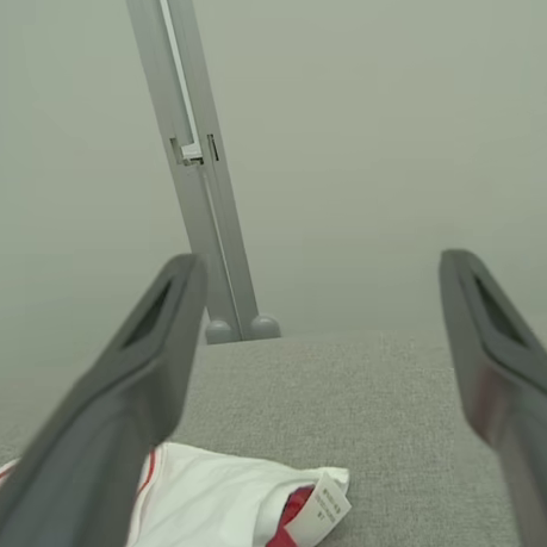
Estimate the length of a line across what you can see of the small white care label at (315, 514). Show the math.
Actual size ~ 3.1 cm
Edge pixels: (293, 540), (340, 488)
Size in the image = sqrt((340 - 293)**2 + (540 - 488)**2) = 70 px
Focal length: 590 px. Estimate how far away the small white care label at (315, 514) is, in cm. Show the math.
Distance = focal length * actual size / size in the image = 590 * 3.1 / 70 = 26.1 cm
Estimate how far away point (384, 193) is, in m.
0.736
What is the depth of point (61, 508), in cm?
6.5
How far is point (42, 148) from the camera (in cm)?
77.0
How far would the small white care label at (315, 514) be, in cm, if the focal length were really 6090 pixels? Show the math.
Distance = focal length * actual size / size in the image = 6090 * 3.1 / 70 = 269.7 cm
